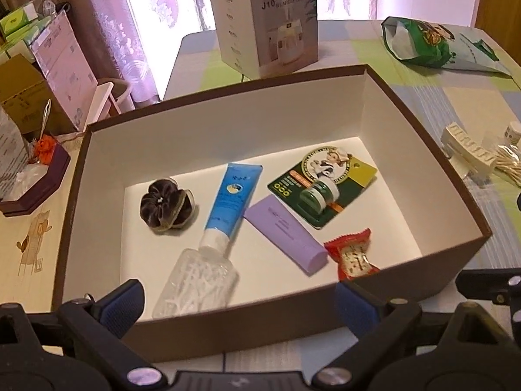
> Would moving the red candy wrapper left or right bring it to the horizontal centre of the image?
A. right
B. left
B. left
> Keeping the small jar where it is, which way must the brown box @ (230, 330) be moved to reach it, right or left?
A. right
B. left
A. right
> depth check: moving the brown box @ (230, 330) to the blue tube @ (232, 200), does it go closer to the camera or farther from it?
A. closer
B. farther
B. farther
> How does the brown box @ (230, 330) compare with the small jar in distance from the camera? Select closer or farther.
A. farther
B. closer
B. closer
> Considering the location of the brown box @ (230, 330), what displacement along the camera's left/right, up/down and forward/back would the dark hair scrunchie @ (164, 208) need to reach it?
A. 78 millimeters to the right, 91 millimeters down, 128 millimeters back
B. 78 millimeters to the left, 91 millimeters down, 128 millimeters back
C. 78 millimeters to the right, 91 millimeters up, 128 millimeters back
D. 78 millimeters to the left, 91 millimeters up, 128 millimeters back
A. 78 millimeters to the right, 91 millimeters down, 128 millimeters back
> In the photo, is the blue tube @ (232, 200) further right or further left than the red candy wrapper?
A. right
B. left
B. left
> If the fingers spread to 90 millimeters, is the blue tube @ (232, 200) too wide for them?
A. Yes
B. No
B. No
